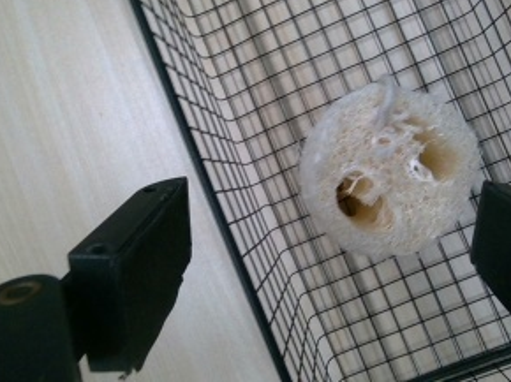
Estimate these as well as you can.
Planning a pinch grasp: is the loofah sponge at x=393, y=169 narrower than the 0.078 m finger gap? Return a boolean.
True
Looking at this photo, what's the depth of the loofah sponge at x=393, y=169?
Approx. 5.2 in
